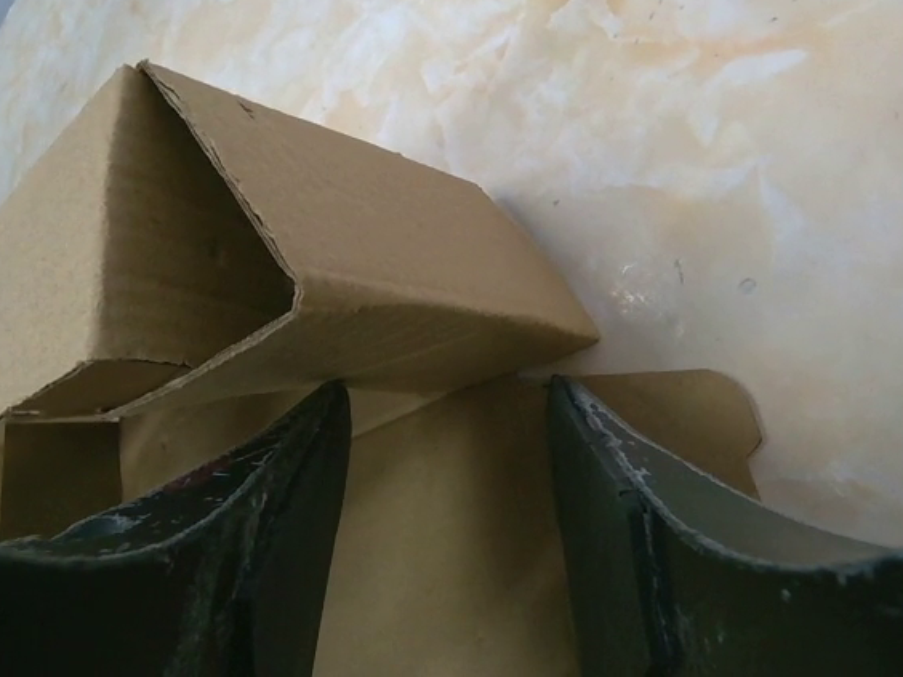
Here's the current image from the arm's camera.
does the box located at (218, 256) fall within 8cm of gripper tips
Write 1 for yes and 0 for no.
1

